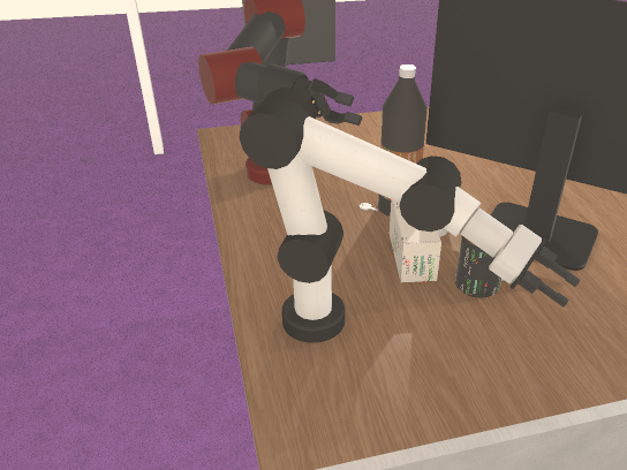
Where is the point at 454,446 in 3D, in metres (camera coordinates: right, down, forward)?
(0.169, 0.254, 0.750)

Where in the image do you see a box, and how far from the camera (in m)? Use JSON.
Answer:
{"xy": [414, 249], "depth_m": 1.148}

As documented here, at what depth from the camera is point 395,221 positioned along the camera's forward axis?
122.4 centimetres

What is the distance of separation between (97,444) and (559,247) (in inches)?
55.39

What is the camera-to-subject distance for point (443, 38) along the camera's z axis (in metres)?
1.20

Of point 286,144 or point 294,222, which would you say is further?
point 294,222

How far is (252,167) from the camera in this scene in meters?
1.49

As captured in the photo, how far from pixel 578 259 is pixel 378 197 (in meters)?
0.43

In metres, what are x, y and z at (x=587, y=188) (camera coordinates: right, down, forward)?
(0.634, -0.109, 1.458)

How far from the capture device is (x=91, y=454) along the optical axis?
185.4 cm

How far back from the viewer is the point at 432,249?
45.28 inches

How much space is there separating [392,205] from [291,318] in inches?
13.26

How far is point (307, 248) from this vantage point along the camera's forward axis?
3.158 ft

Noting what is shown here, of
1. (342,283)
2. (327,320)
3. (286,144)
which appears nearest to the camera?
(286,144)

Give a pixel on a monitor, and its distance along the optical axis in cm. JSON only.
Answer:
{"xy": [587, 96], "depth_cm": 111.3}

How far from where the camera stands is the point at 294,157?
88.1 centimetres

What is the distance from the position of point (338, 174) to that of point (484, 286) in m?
0.38

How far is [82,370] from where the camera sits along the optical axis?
2.13 m

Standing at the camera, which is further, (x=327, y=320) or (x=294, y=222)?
(x=327, y=320)
